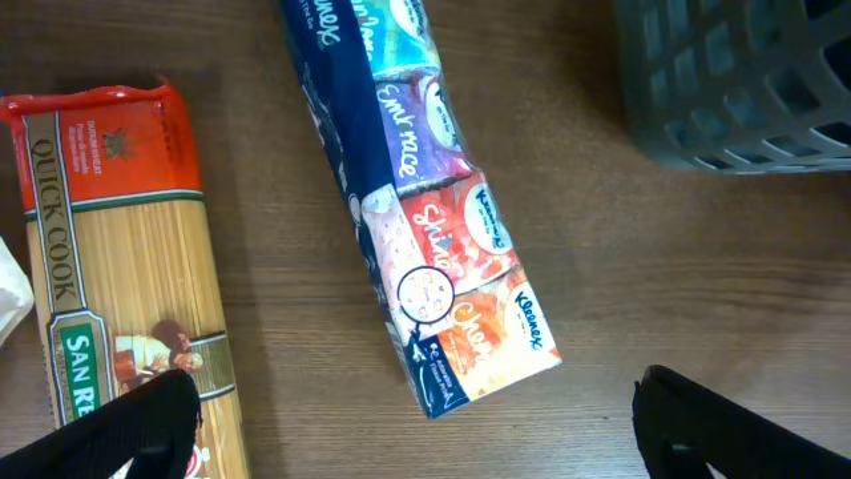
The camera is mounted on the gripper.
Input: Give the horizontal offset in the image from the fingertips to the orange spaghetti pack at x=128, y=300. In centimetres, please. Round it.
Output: left by 15
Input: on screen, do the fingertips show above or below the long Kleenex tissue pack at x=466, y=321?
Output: below
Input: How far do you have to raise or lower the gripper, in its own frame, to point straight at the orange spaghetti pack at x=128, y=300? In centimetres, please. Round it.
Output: down by 5
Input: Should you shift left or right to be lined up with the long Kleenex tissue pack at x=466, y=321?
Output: right
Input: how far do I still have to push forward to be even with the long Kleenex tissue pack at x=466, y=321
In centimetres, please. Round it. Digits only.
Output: 10
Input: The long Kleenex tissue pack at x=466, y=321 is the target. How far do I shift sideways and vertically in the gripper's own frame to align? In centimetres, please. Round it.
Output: right by 2, down by 5
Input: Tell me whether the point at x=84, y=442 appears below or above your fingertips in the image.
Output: below
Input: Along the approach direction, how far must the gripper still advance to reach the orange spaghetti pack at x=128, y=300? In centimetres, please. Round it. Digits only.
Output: 11
